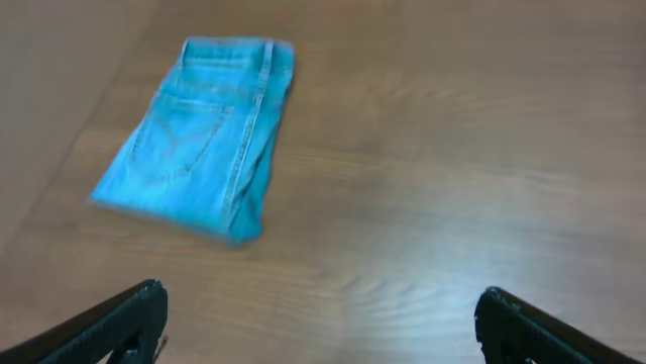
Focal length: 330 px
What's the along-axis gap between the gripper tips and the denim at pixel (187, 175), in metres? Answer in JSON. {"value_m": 0.324}
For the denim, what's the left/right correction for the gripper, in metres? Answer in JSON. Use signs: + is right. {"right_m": -0.182}
